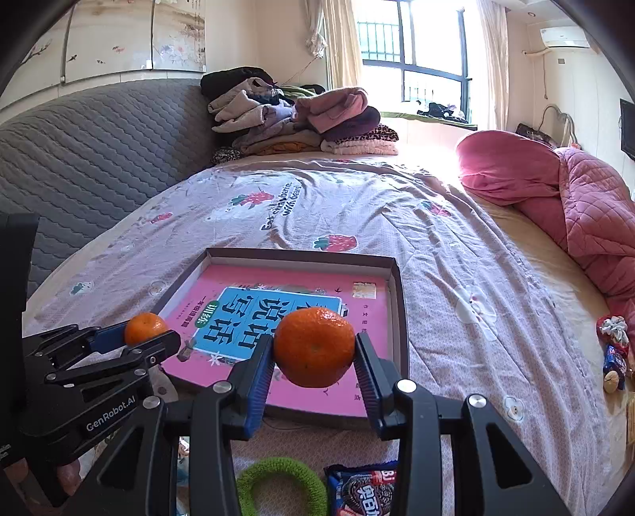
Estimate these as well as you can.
The depth at the surface at <264, 119> is 103.8 cm.
The surface at <421, 259> sits 37.5 cm from the camera.
The distance between the camera and the surface at <353, 457> comes out to 16.2 cm.
The surface at <287, 107> is at a depth of 116.7 cm.
Relative to the camera, the surface at <395, 79> sits at a depth of 227.5 cm.
Straight-line distance, the surface at <287, 107> to the surface at <501, 162>: 116.8 cm.
Measured from the camera, the surface at <431, 255> is 38.0 cm away.
